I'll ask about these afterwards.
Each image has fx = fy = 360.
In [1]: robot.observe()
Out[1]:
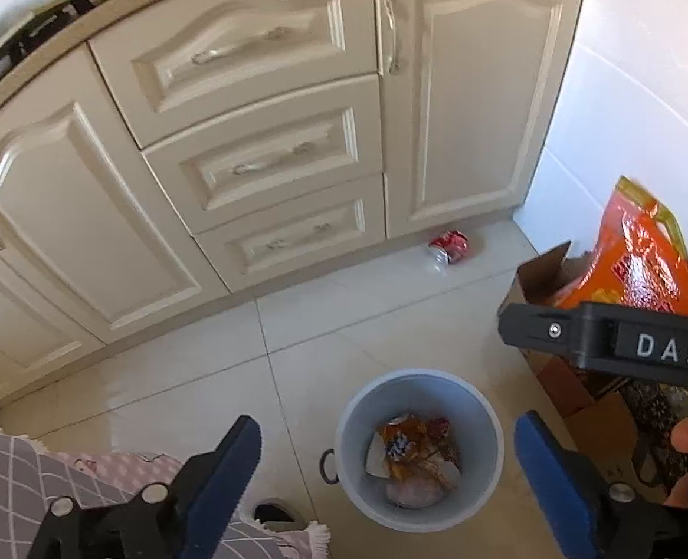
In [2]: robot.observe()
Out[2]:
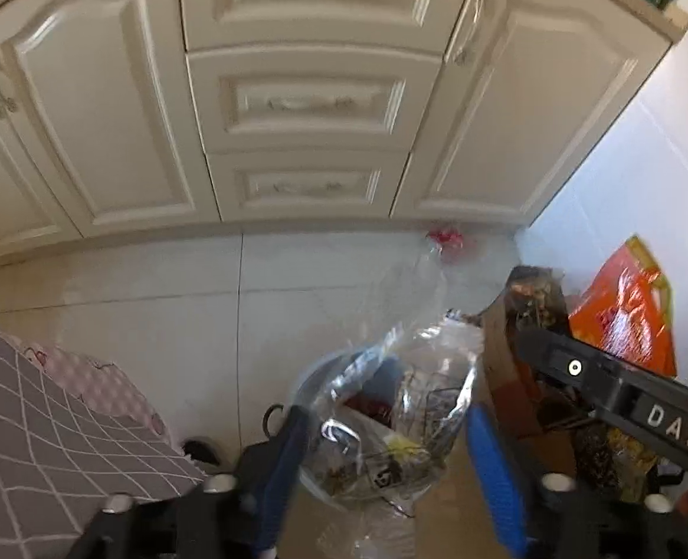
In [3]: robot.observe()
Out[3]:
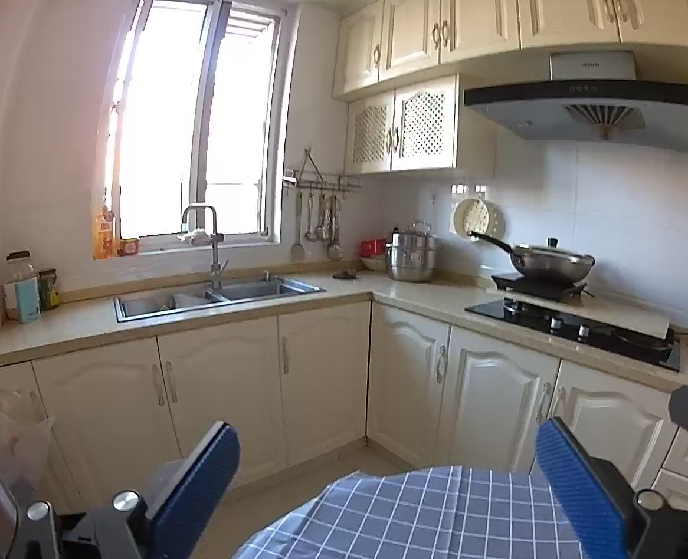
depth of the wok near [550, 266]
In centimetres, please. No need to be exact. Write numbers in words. One hundred ten centimetres
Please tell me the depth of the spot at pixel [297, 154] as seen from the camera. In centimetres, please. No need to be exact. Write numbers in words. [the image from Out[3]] One hundred eighty-three centimetres
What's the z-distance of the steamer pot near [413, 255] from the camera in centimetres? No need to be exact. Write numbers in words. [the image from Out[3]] One hundred seventy-two centimetres
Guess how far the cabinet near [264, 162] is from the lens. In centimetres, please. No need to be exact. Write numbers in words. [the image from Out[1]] Sixty-one centimetres
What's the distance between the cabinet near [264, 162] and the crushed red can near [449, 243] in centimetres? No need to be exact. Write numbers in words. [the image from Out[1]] Fifty-three centimetres
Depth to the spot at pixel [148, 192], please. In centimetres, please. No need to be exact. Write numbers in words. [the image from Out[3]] One hundred fifty centimetres
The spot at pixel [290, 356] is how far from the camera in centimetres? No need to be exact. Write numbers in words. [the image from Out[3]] One hundred thirty centimetres
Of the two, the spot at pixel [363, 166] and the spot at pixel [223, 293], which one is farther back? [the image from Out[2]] The spot at pixel [223, 293]
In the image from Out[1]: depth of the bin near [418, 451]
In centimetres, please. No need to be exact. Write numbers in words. Sixty-four centimetres
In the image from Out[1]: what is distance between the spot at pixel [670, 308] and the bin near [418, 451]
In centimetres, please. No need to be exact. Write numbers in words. Fifty-five centimetres
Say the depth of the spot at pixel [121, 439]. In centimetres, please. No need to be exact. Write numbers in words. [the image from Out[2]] Twenty-five centimetres
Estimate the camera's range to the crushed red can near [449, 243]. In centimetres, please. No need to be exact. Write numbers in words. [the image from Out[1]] Ninety-two centimetres
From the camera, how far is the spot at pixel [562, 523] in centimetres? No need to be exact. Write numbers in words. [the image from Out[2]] Five centimetres
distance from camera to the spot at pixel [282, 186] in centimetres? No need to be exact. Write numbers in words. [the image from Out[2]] Seventy-six centimetres
